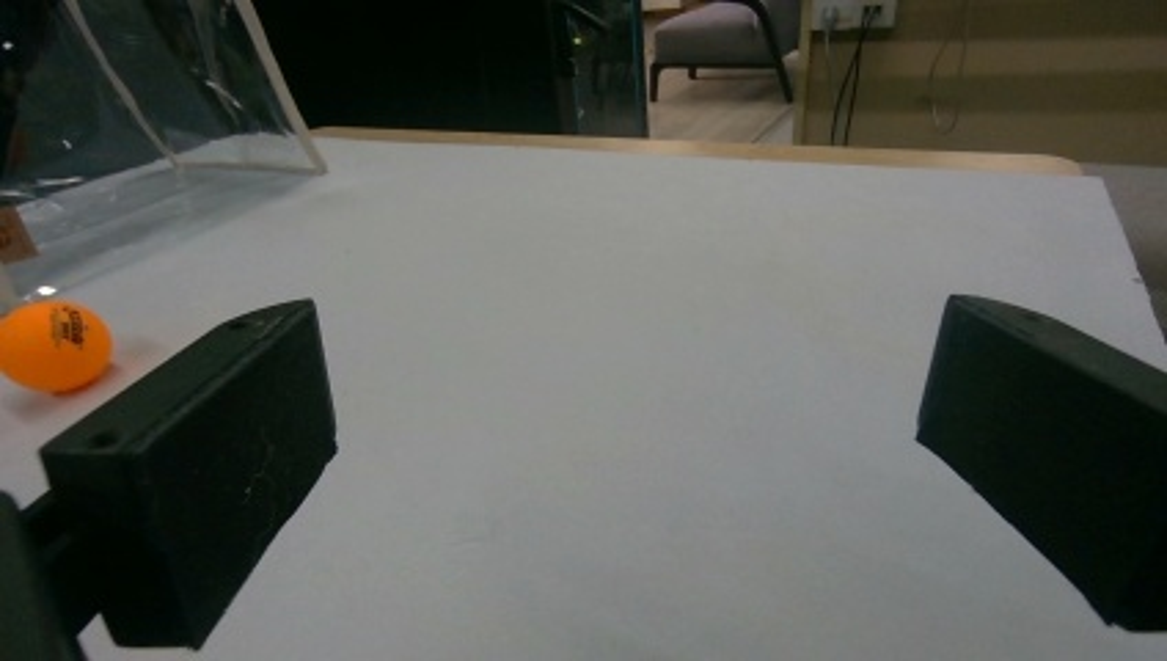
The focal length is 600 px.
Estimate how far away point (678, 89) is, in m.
2.53
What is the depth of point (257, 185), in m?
0.52
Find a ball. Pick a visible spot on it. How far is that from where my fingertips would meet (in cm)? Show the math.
Where the fingertips would meet: at (629, 365), depth ≈ 11.2 cm
Ball: at (53, 345), depth ≈ 24.9 cm
Forward = object depth - fingertip depth = 24.9 - 11.2 = 13.7 cm
Right of the fingertips ≈ -23.0 cm
Down from the fingertips ≈ 0.0 cm
Distance = sqrt(forward^2 + right^2 + down^2) = sqrt(13.7^2 + (-23.0)^2 + 0.0^2) = 26.8 cm
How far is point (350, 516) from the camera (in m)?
0.19
